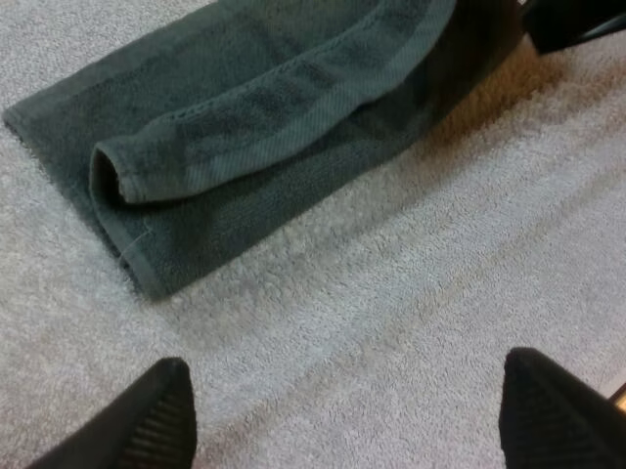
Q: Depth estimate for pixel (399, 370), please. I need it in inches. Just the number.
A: 12.3
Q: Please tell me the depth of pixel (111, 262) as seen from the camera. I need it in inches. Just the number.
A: 11.5
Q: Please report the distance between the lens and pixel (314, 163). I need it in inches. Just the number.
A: 13.1
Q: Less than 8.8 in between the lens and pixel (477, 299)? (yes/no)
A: no
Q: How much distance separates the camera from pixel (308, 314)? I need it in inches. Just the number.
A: 12.2
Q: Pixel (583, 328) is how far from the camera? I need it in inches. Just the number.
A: 13.9
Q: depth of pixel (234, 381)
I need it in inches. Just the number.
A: 11.3
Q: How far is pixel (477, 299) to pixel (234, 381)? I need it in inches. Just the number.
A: 5.7
